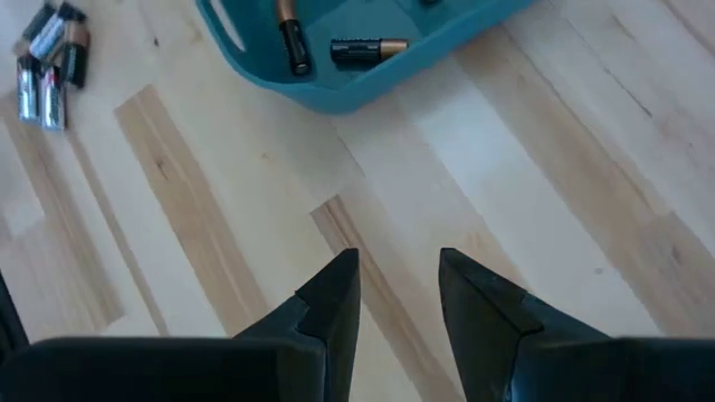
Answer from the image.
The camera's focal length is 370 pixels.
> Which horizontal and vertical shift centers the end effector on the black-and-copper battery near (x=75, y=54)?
The end effector points straight at the black-and-copper battery near (x=75, y=54) after shifting 23 centimetres to the left and 7 centimetres up.
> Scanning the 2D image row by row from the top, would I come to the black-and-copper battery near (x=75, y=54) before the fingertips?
Yes.
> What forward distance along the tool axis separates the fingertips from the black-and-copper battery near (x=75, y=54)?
To be level with the black-and-copper battery near (x=75, y=54), the gripper must still advance 20 centimetres.
